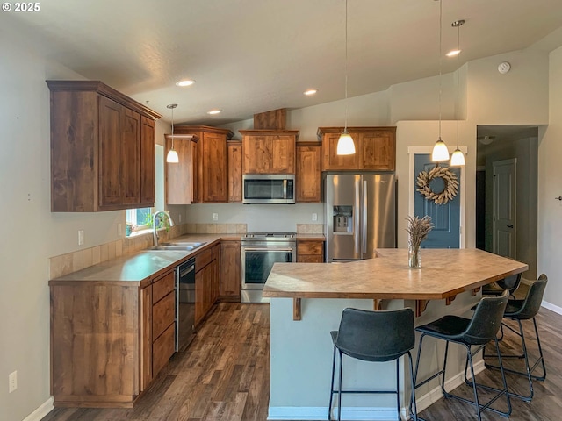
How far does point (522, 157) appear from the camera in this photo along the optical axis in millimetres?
5848

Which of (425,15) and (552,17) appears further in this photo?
(552,17)

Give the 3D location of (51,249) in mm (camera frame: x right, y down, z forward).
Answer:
(-1604, 273, 2434)

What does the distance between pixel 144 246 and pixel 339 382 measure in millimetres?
2680

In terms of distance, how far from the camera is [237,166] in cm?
520

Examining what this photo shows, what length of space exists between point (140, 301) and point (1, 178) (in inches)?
44.2

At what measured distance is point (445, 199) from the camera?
466cm

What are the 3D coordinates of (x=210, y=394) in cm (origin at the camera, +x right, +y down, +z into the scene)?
(-53, 139, 263)

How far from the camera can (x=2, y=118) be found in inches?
79.8

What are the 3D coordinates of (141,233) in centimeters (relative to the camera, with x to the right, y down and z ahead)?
(-157, 26, 393)

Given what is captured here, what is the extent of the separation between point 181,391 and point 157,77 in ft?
8.49

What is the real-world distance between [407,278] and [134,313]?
190 cm

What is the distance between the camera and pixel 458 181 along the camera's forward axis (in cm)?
466

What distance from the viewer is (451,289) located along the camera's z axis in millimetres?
2061

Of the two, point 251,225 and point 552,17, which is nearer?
point 552,17

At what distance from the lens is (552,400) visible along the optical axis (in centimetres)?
257

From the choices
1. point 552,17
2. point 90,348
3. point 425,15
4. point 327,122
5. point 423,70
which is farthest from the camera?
point 327,122

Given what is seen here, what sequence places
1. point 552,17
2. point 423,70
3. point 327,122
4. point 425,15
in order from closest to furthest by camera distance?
point 425,15
point 552,17
point 423,70
point 327,122

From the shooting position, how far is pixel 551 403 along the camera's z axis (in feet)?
8.31

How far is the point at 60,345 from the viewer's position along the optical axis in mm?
2420

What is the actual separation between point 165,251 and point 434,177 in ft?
11.5

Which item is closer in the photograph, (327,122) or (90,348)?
(90,348)

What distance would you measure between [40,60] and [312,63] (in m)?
2.32
